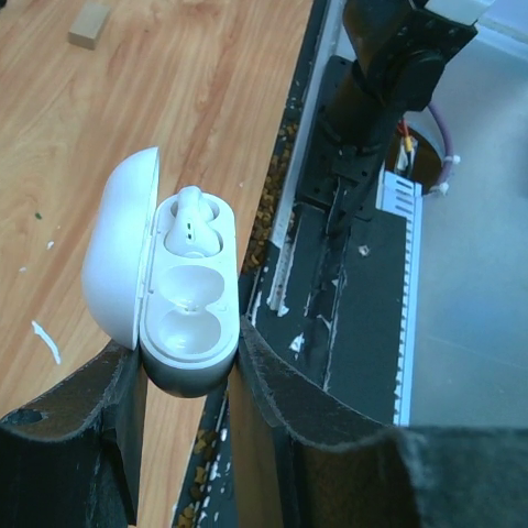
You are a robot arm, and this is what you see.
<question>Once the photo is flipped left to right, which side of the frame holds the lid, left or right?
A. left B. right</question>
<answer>B.</answer>
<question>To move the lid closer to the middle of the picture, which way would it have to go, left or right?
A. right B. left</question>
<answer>A.</answer>
